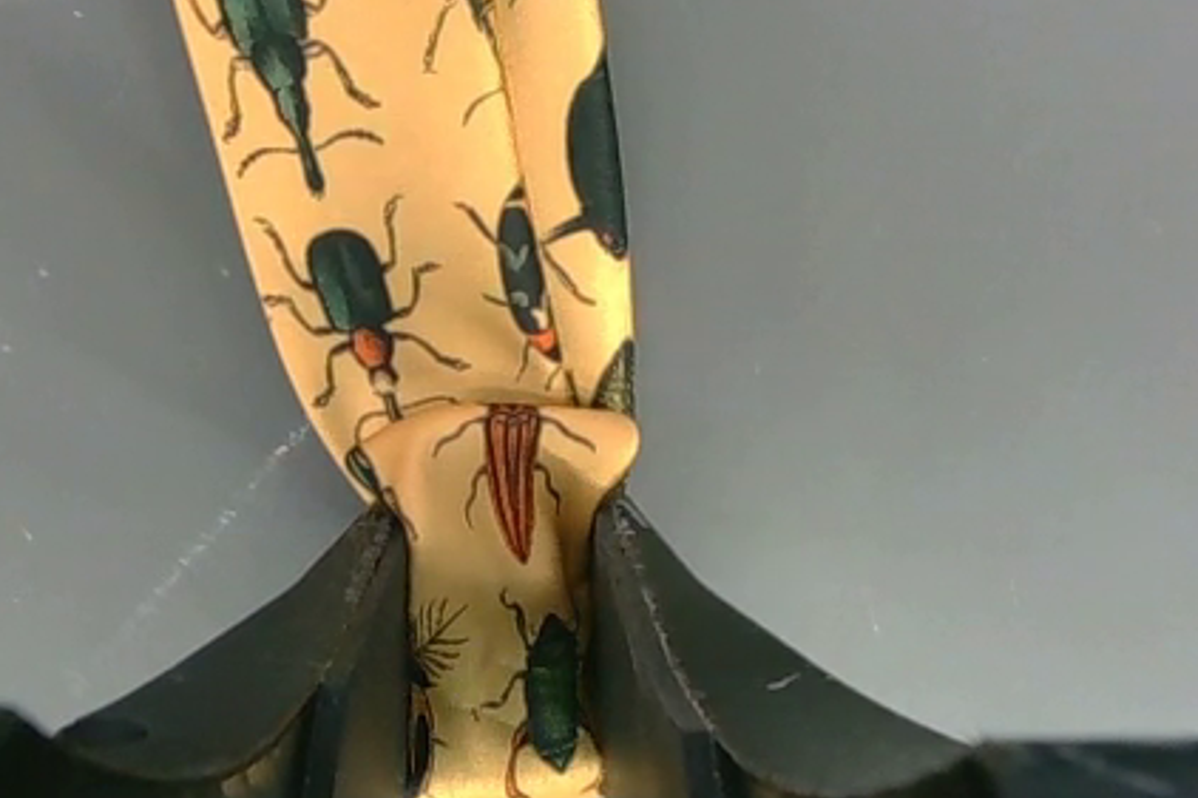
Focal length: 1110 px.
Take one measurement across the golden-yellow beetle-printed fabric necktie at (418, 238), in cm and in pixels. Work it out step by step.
Physical size ≈ 4.5 cm
Edge pixels: (249, 260), (621, 213)
Size in the image = √((621 − 249)² + (260 − 213)²) = 375 px
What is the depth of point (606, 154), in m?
0.131
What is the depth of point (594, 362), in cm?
14.0
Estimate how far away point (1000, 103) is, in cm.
13.0
